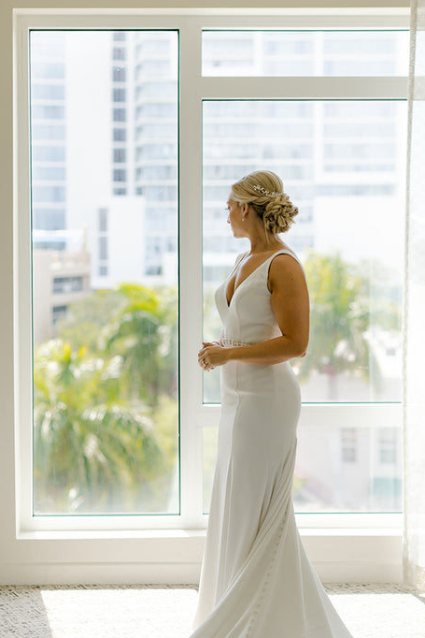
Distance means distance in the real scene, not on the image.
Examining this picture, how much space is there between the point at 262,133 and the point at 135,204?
28.1 inches

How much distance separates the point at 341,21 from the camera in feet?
13.5

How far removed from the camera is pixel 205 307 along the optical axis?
166 inches

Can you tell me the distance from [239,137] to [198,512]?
1851 millimetres

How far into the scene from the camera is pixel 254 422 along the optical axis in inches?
115

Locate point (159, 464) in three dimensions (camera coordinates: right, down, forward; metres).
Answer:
(-0.26, 0.72, 4.26)

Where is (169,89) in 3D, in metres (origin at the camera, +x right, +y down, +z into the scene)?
(-0.21, -1.13, 4.19)

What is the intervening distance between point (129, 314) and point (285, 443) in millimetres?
1529

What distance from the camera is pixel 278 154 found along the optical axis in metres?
4.22

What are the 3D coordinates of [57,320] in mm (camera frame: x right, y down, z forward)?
(-760, 6, 4223)

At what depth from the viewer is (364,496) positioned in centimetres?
430

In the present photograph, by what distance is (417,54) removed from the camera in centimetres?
390

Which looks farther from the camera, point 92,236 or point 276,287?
point 92,236

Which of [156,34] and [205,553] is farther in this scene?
[156,34]

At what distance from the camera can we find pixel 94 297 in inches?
166

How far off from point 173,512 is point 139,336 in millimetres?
888

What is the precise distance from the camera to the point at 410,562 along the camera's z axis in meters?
3.97

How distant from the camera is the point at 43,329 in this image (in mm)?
4230

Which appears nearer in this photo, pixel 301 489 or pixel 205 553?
pixel 205 553

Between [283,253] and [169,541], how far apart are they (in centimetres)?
177

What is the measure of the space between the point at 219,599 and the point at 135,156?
87.5 inches
